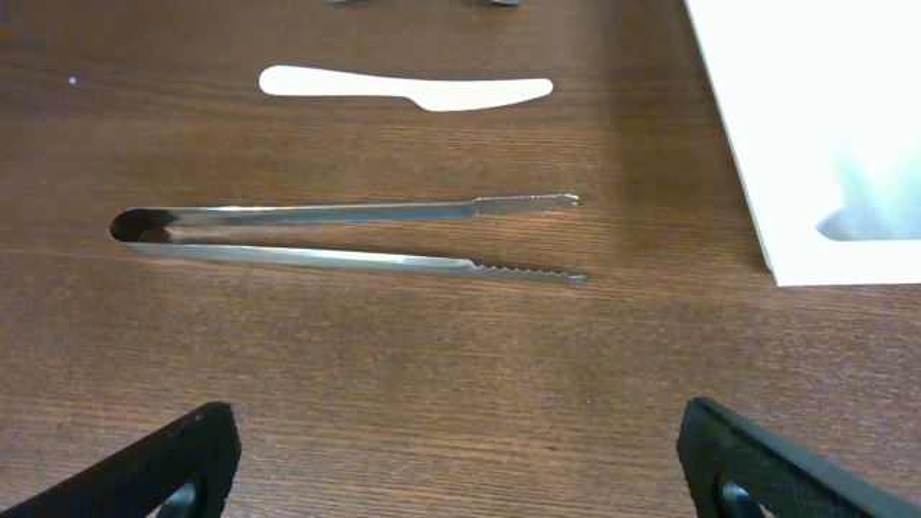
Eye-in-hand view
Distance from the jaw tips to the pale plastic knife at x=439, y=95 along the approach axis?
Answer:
Estimated 8.3 inches.
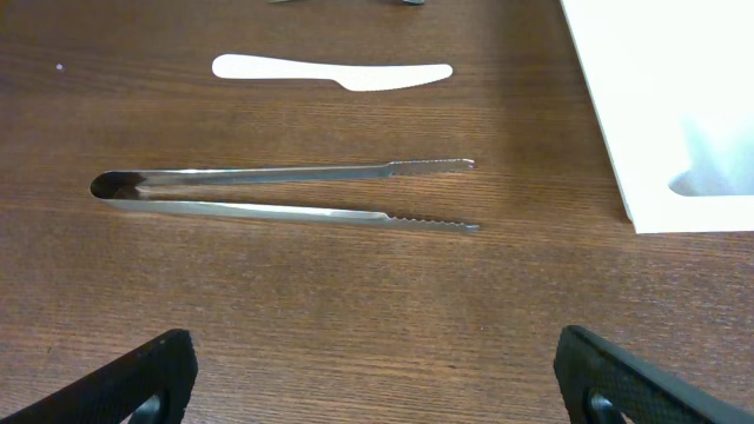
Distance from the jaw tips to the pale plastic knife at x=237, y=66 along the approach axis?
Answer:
Estimated 9.2 inches.
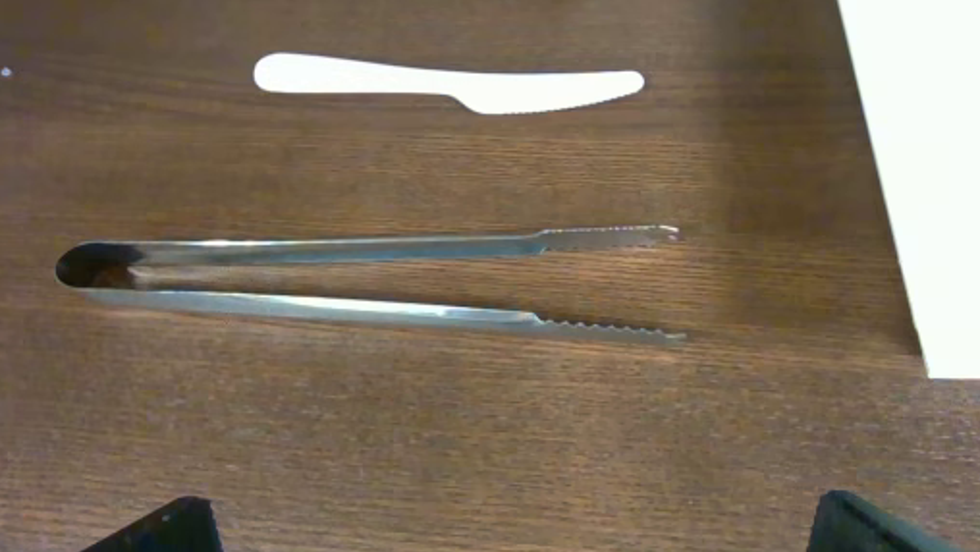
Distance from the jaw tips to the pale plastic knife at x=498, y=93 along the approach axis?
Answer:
Estimated 8.3 inches.
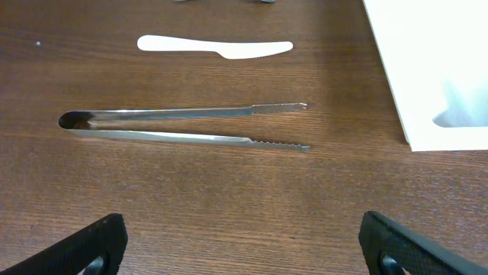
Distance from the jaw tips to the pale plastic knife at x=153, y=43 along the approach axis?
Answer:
Estimated 9.2 inches.
